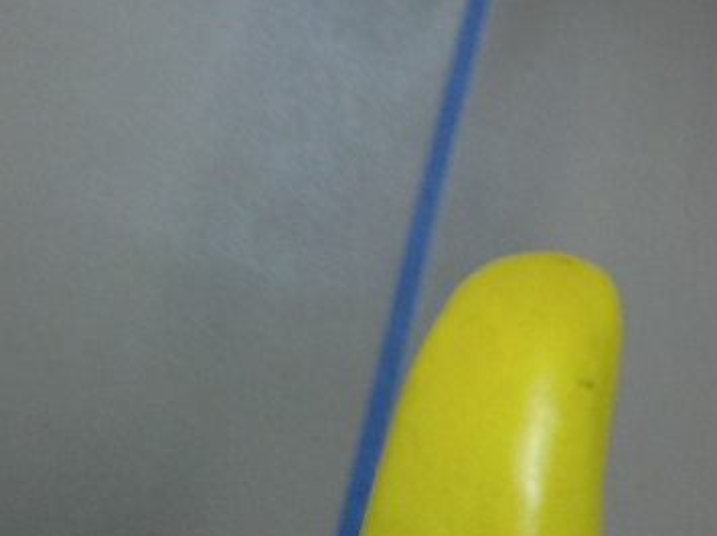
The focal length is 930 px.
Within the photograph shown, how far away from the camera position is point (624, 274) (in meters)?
0.437

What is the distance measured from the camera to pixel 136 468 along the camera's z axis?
15.10 inches

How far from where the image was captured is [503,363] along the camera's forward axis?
143 millimetres

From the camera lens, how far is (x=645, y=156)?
457mm

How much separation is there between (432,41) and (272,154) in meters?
0.102

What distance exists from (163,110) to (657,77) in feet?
0.814

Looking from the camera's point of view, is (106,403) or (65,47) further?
(65,47)

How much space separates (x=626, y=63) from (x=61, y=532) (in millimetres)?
343

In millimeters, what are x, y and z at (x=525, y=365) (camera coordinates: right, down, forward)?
(25, 15, 142)

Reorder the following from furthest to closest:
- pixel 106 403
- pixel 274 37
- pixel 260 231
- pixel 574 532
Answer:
pixel 274 37 → pixel 260 231 → pixel 106 403 → pixel 574 532

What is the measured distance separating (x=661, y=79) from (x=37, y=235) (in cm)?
31.2

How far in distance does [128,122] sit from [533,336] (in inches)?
12.59

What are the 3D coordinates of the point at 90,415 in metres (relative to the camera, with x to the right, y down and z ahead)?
(-0.110, 0.060, 0.387)

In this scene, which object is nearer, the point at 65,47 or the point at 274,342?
the point at 274,342

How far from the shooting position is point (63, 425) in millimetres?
384

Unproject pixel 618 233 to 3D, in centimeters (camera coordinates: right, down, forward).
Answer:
(12.4, -1.6, 44.3)

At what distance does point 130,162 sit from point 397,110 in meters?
0.128

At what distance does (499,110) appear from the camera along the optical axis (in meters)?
0.454

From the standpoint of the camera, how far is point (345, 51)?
17.80 inches

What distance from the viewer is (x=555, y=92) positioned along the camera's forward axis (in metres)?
0.461

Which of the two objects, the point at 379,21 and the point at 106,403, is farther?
the point at 379,21

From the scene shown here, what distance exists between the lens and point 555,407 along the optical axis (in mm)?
138

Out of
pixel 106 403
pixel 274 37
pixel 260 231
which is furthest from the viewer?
pixel 274 37
